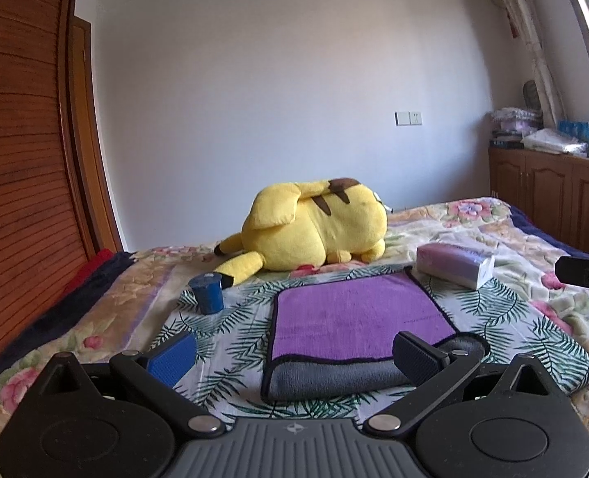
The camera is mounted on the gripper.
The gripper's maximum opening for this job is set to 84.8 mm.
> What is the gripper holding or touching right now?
The gripper doesn't appear to be holding or touching anything.
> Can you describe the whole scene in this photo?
The photo shows a room with a pale wall, where patterned fabric covers a broad surface such as a bed. A yellow plush toy, a small blue container, a box and a purple cloth with a dark grey border lie on it. Dark gripper parts fill the bottom of the view, and there is brown woodwork on both sides.
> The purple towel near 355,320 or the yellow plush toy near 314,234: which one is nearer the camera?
The purple towel.
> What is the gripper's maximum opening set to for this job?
The maximum opening is set to 84.8 mm.
